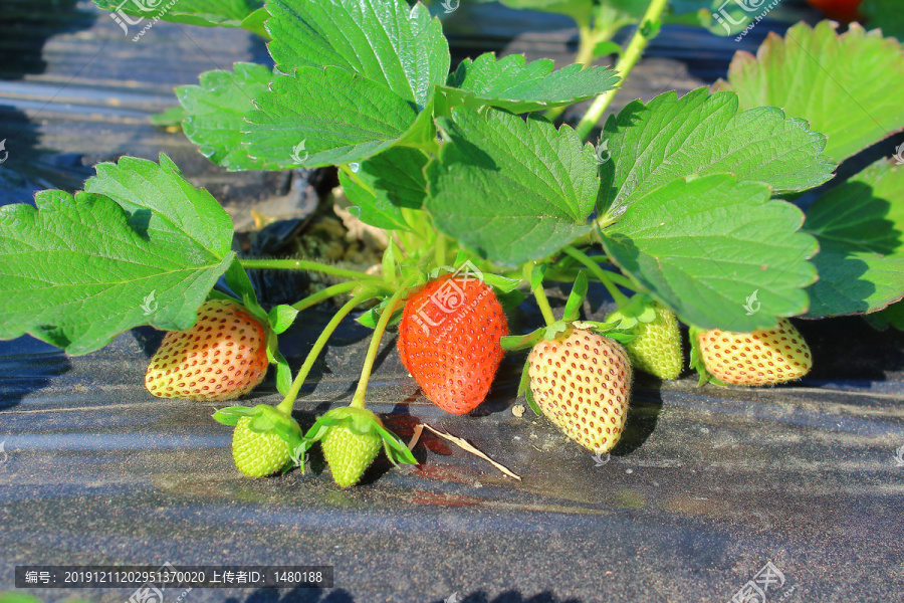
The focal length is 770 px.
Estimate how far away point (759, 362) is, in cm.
23.9
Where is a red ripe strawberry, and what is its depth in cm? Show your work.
Location: (453, 341)
Edges: (453, 278), (453, 413)
Size in pixels = 413 − 278 = 135 px
True size ≈ 4.0 cm
Depth = focal length × true size / size in pixels = 770 × 4.0 / 135 = 22.8 cm
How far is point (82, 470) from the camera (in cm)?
22.3
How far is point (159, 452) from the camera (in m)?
0.23
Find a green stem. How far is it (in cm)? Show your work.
Location: (305, 267)
Edges: (239, 260), (382, 276)
Size in pixels = √((382 − 239)² + (276 − 260)²) = 144 px
True size ≈ 4.7 cm
Depth = focal length × true size / size in pixels = 770 × 4.7 / 144 = 25.1 cm
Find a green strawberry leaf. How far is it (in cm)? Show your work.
Location: (706, 147)
Edges: (610, 149), (825, 143)
Size in pixels = √((825 − 610)² + (149 − 143)²) = 215 px
True size ≈ 6.5 cm
Depth = focal length × true size / size in pixels = 770 × 6.5 / 215 = 23.3 cm
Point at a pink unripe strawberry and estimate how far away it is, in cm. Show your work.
Location: (211, 356)
Edges: (147, 387), (265, 329)
Size in pixels = √((265 − 147)² + (387 − 329)²) = 131 px
True size ≈ 4.0 cm
Depth = focal length × true size / size in pixels = 770 × 4.0 / 131 = 23.5 cm
